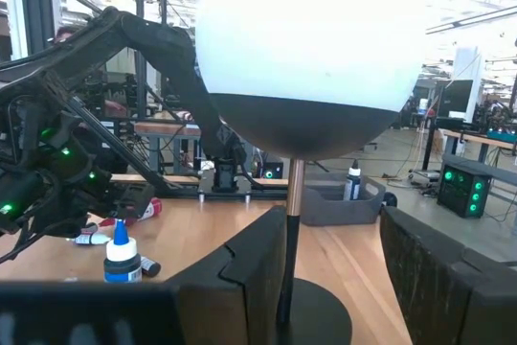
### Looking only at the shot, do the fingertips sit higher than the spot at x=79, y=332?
Yes

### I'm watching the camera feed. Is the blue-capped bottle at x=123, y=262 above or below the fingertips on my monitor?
Below

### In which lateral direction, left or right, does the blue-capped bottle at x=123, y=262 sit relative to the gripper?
Left

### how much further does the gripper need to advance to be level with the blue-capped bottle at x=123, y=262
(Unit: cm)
17.0 cm

